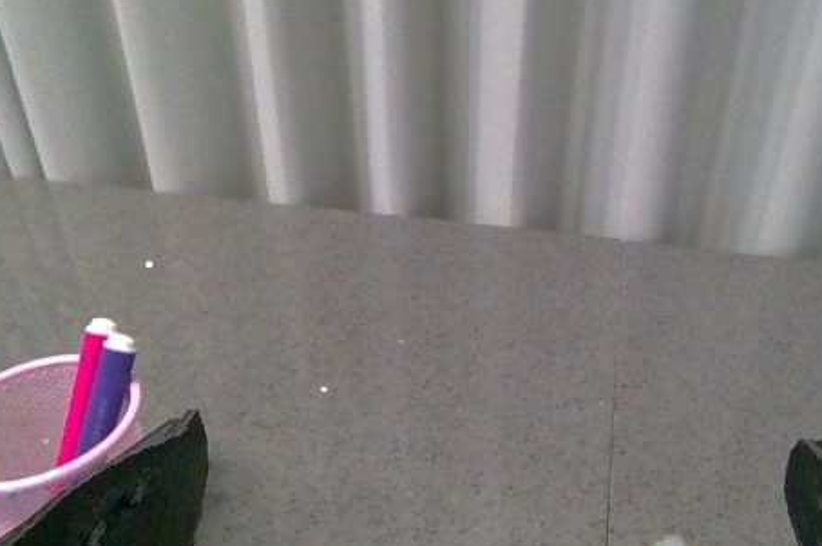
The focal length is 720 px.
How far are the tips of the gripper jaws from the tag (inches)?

No tag in view, so I can't say.

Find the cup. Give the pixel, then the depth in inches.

<15, 442>, 13.7 inches

